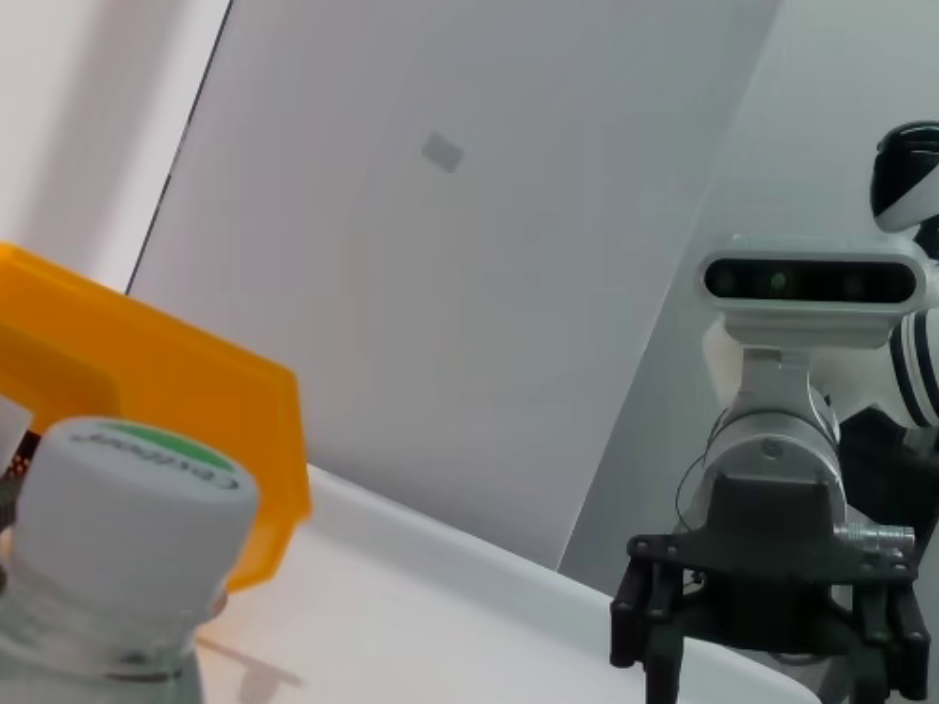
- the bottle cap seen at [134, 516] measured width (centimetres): 3.1
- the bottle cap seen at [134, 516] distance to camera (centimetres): 15.7
